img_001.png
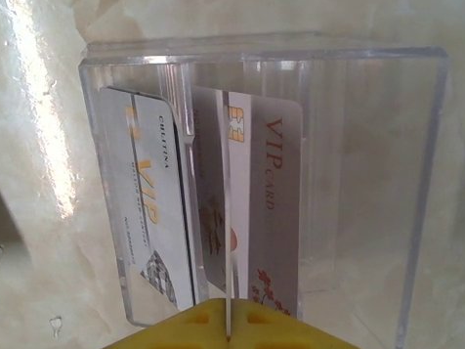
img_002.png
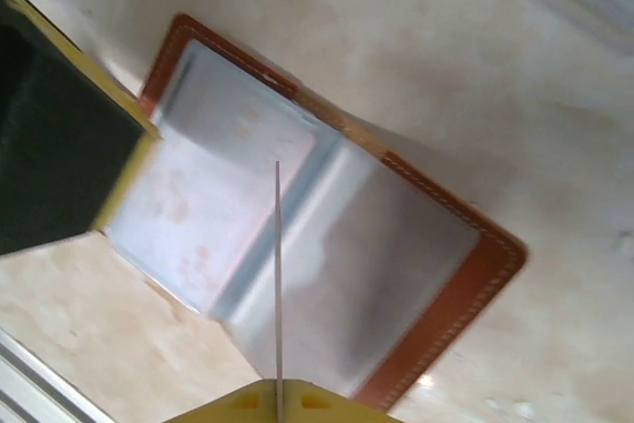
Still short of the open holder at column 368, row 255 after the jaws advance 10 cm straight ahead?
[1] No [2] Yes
1
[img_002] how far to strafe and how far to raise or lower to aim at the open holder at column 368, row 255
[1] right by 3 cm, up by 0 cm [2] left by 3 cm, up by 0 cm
1
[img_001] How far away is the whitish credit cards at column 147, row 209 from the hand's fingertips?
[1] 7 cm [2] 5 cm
1
